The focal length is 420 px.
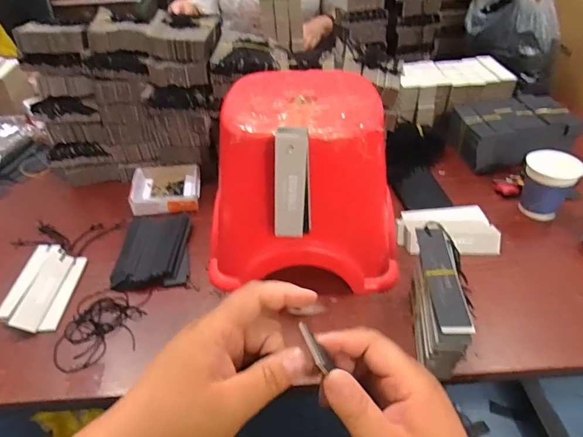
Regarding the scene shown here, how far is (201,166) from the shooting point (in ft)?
2.486

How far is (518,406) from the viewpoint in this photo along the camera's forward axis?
3.660 ft

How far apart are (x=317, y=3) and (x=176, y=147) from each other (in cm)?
93.2

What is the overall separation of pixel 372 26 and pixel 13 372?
0.981 meters

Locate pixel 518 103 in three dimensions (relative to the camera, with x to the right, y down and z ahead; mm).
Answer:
(435, -220, 806)

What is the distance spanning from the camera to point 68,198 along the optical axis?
0.792 meters

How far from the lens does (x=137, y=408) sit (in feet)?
0.749

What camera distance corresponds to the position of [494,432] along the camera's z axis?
113.2cm

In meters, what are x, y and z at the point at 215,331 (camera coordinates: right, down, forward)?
(-0.046, 0.068, 0.248)

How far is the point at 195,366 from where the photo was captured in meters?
0.239

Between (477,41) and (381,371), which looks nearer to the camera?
(381,371)

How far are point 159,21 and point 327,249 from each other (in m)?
0.478

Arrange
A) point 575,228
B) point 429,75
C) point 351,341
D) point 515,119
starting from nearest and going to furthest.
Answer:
point 351,341 → point 575,228 → point 515,119 → point 429,75

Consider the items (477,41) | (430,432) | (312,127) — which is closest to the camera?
(430,432)

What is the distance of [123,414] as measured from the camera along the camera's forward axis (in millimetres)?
230

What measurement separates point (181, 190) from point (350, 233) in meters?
0.345

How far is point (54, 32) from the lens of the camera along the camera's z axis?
637 millimetres

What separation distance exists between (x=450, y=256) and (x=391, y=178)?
295mm

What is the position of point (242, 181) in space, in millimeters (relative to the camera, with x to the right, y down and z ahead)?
(-60, -45, 506)

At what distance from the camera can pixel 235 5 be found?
1.338 meters

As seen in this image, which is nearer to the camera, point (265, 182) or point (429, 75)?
point (265, 182)

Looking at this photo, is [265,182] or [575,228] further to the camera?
[575,228]

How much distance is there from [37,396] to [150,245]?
9.27 inches
